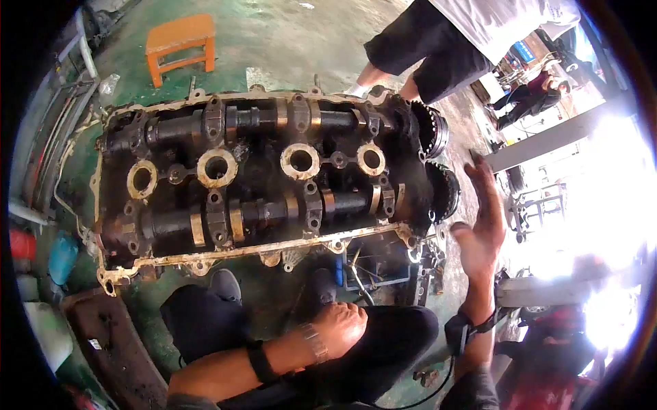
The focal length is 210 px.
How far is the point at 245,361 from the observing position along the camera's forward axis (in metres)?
0.209

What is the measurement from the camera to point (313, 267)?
71.2cm

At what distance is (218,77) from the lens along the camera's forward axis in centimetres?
69.9

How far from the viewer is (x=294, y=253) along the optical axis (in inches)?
27.09

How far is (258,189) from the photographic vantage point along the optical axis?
0.214 meters

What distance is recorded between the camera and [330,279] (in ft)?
2.431

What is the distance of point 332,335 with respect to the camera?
25.0 centimetres

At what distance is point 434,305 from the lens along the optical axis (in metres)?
0.969

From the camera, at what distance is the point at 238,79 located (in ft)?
2.450
